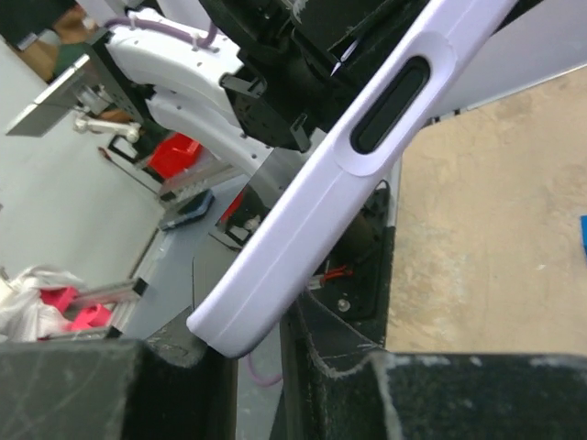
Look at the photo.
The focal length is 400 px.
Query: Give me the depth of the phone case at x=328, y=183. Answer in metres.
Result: The phone case at x=328, y=183 sits about 0.066 meters away.
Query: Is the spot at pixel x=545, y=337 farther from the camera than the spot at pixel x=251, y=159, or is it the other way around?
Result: It would be the spot at pixel x=251, y=159.
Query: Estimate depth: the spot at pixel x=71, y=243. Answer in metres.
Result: Depth: 2.470 meters.
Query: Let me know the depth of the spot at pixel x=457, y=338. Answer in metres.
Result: 0.366 meters, roughly.
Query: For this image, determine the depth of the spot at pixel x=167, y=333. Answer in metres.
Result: The camera is 0.083 meters from the spot at pixel x=167, y=333.
